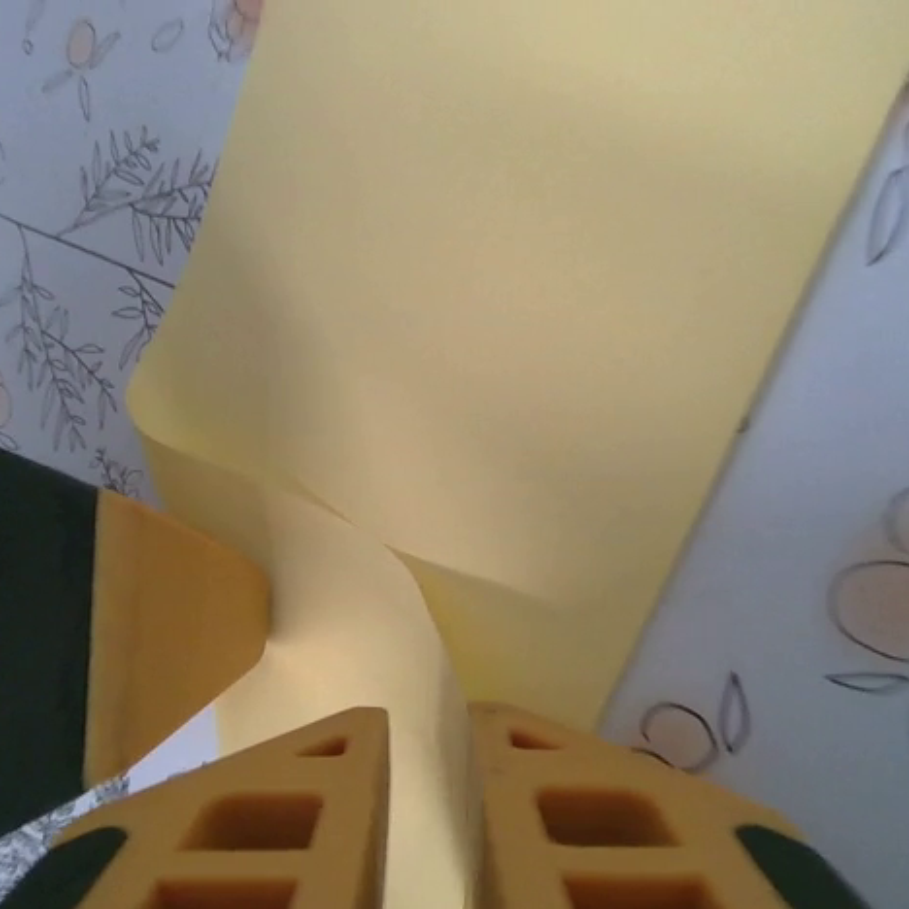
in my own camera frame should I move up or down so I'm pointing straight at the paper at (538, 292)

Up.

What advance is still needed to bring the fingertips level with the paper at (538, 292)? Use centimetres.

About 3.6 cm.

Lateral shift needed to align the end effector with the paper at (538, 292)? Use centimetres.

Right: 1.5 cm.

